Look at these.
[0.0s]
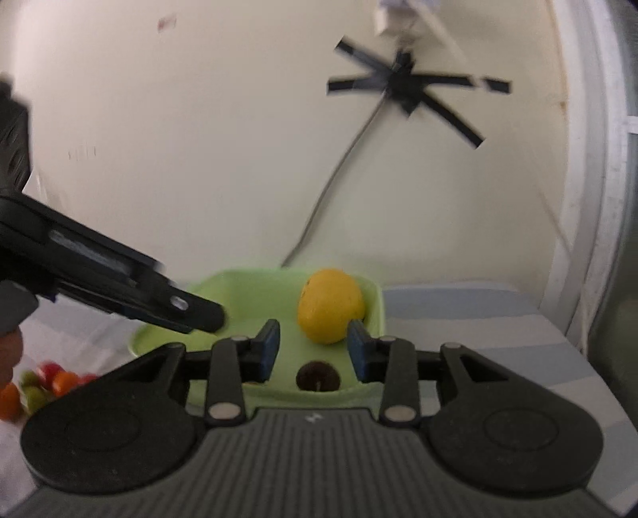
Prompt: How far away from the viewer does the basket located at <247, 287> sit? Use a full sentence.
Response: Looking through the camera, the basket located at <247, 287> is about 304 mm away.

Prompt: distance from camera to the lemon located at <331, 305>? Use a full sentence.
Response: Measured from the camera, the lemon located at <331, 305> is 231 mm away.

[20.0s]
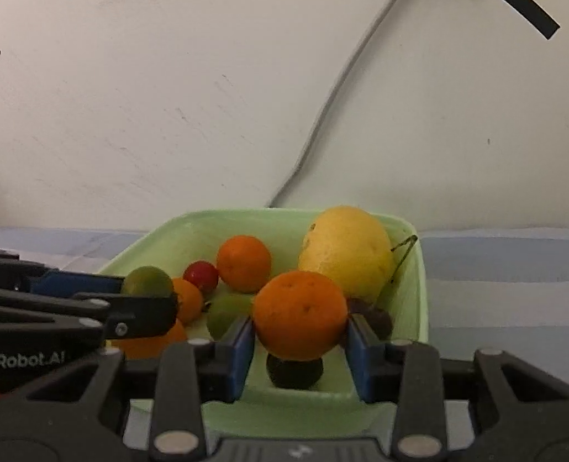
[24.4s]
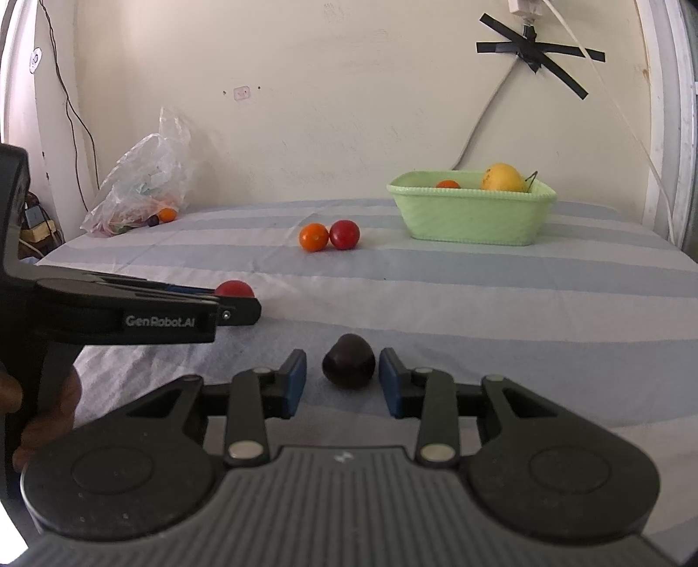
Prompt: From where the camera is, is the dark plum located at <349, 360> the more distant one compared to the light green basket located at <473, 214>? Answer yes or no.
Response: No

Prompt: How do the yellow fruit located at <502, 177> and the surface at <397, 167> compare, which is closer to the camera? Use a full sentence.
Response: Out of the yellow fruit located at <502, 177> and the surface at <397, 167>, closest to the camera is the yellow fruit located at <502, 177>.

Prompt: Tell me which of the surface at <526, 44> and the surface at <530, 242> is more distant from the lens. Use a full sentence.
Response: Comparing how far the surface at <526, 44> and the surface at <530, 242> are from the camera, the farther is the surface at <526, 44>.

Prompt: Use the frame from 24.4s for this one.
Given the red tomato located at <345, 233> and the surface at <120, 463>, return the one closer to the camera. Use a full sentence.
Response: Looking at the red tomato located at <345, 233> and the surface at <120, 463>, the camera sits closer to the surface at <120, 463>.

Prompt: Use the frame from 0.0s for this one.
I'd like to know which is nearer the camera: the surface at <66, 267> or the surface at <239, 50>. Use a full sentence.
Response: Of the two, the surface at <66, 267> and the surface at <239, 50>, the one nearest the camera is the surface at <66, 267>.

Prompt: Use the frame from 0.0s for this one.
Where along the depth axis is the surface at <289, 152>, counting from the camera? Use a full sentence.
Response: The surface at <289, 152> is at a depth of 337 mm.

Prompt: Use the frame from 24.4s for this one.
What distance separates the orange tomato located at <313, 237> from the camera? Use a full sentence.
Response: The camera's distance to the orange tomato located at <313, 237> comes out to 302 mm.

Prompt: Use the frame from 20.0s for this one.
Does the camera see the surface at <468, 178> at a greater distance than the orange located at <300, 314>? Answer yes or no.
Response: Yes

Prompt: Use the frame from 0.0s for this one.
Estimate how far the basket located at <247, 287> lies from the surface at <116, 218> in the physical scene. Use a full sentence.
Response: In the real scene, the surface at <116, 218> and the basket located at <247, 287> are separated by 285 mm, point to point.

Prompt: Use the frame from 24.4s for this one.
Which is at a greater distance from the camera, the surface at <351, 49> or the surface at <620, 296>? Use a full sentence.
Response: When the surface at <351, 49> and the surface at <620, 296> are compared by camera distance, the farther is the surface at <351, 49>.

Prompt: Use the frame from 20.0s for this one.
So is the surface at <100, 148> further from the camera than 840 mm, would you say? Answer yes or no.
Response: No

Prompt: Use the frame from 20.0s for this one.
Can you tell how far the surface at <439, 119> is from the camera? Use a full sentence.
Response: In camera coordinates, the surface at <439, 119> has a depth of 318 mm.

